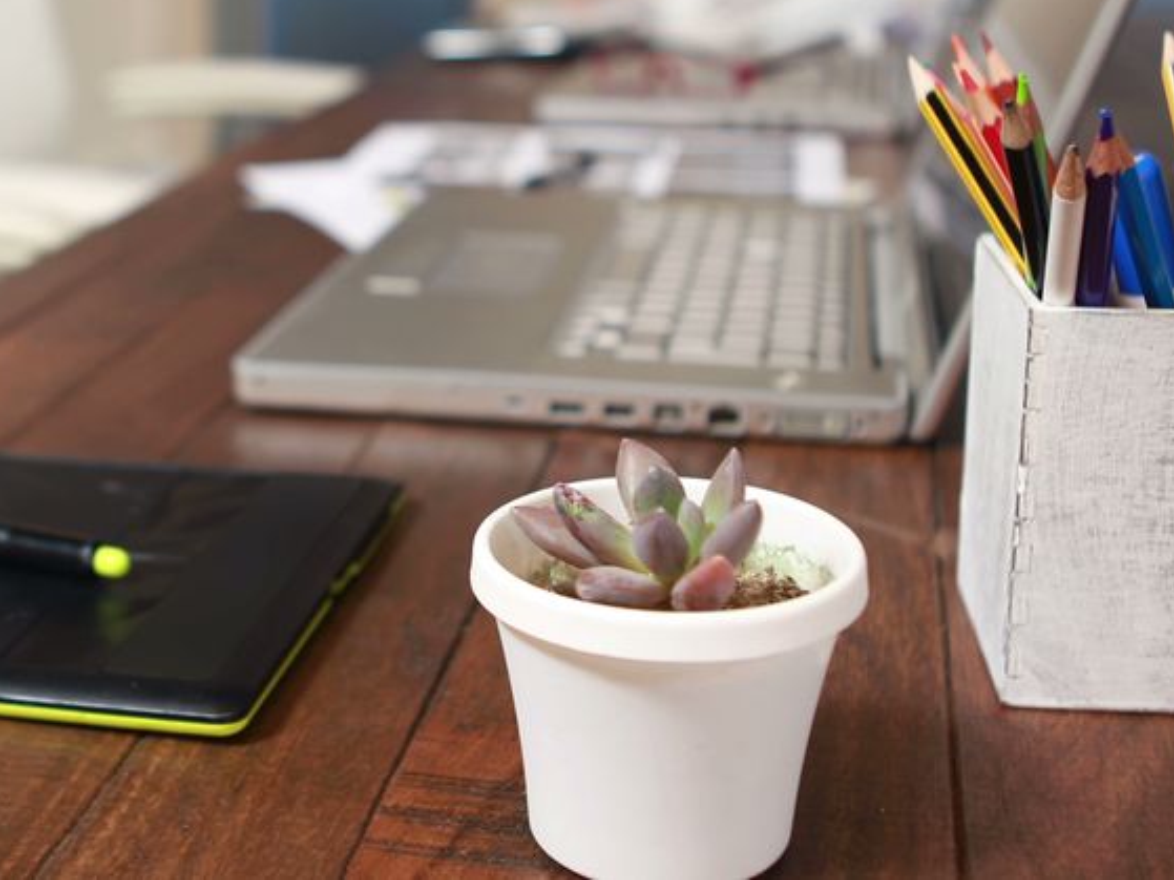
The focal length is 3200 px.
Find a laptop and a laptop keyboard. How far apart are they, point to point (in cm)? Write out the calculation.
Laptop: pixel (742, 257), depth ≈ 127.6 cm
Laptop keyboard: pixel (723, 288), depth ≈ 121.8 cm
Offset across the image ≈ 1.9 cm
Depth offset = 127.6 - 121.8 = 5.8 cm
Straight-line distance = √(offset across the image² + depth offset²) = √(1.9² + 5.8²) = 6.1 cm
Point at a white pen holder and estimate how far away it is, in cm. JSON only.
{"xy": [1164, 503], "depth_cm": 85.6}
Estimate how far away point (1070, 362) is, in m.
0.852
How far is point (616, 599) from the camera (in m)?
0.785
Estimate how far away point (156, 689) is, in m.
0.876
